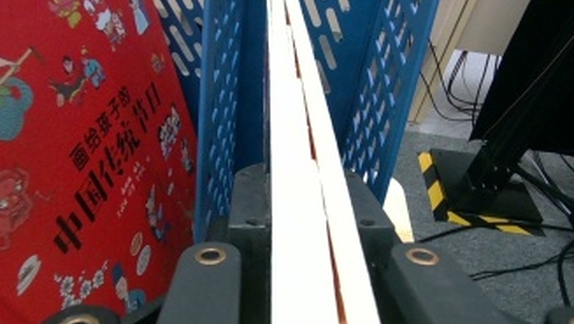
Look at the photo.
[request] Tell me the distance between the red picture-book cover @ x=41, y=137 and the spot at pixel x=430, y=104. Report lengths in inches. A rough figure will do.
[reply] 65 in
